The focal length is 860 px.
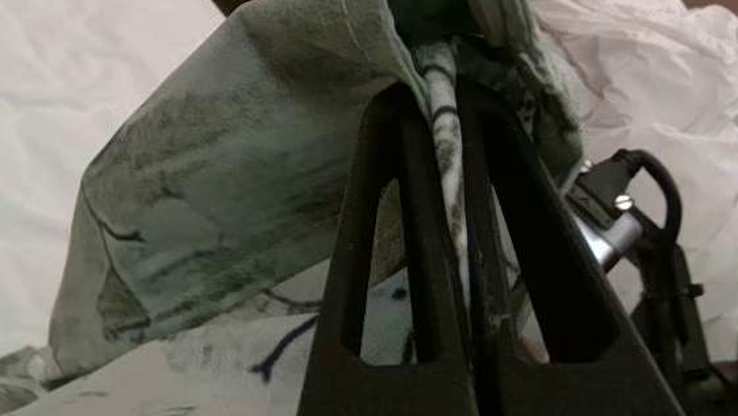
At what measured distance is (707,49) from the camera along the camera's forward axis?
1.161 m

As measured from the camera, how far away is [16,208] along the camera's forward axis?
1.863 feet

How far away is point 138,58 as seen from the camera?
766 mm

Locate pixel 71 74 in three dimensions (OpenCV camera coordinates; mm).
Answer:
(-249, -111, 704)

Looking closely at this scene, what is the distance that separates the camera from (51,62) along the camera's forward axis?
699 mm

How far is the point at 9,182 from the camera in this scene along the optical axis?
1.909 feet

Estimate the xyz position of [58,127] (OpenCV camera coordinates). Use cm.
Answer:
(-23.7, -6.2, 64.5)

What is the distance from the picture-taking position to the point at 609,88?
3.761 ft

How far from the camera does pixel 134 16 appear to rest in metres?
0.818

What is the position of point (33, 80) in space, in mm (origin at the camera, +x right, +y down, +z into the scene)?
(-268, -101, 671)

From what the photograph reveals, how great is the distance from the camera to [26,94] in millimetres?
657

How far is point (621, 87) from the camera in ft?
3.728
